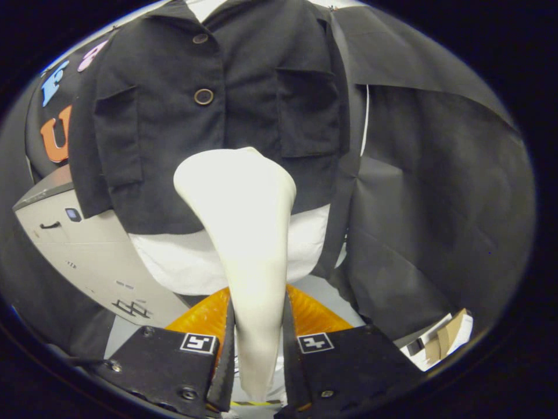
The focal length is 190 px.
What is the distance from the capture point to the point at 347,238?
3.223ft

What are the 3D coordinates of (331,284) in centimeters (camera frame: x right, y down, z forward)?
(38.3, 60.3, 118.8)

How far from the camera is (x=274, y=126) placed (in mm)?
215

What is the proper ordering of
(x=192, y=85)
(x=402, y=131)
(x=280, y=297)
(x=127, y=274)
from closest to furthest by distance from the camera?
(x=280, y=297), (x=192, y=85), (x=127, y=274), (x=402, y=131)

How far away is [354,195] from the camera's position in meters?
0.858

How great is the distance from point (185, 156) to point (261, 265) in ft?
0.547

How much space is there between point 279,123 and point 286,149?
0.041 meters

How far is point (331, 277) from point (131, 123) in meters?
1.366

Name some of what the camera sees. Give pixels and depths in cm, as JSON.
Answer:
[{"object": "garment steamer", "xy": [242, 215], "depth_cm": 12.4}, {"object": "black jacket", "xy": [210, 116], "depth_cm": 18.7}]

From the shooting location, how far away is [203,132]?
19.1 cm

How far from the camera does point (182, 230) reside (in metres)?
0.222

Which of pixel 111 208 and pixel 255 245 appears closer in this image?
pixel 255 245

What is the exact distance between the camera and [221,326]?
81 millimetres

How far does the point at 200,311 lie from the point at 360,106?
3.092 ft

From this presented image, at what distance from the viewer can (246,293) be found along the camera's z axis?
0.357ft

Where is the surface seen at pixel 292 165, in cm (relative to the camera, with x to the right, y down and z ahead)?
(1.8, -6.6, 24.2)

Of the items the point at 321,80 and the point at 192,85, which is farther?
the point at 321,80

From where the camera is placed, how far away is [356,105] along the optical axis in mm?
665
